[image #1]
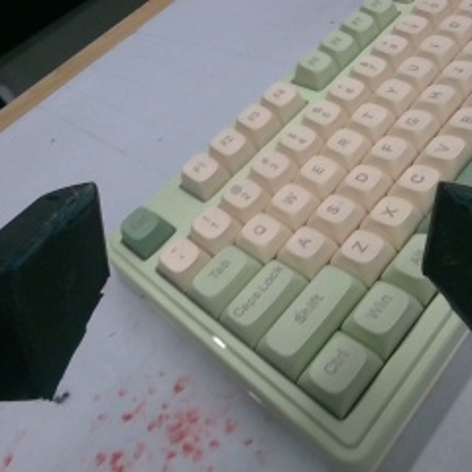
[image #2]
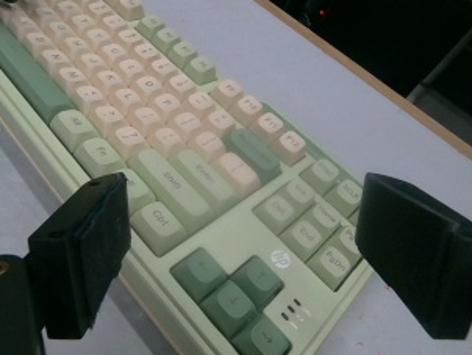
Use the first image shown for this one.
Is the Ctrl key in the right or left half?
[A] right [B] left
A
